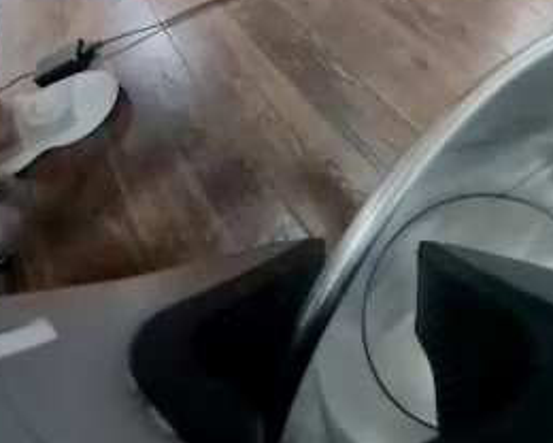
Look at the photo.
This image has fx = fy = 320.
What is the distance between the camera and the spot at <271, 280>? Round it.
0.09m.
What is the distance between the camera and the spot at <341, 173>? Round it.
0.29m.
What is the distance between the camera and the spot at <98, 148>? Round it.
0.41m.
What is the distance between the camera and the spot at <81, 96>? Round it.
0.41m.
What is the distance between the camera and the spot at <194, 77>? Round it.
0.37m.
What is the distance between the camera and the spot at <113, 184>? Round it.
0.39m.
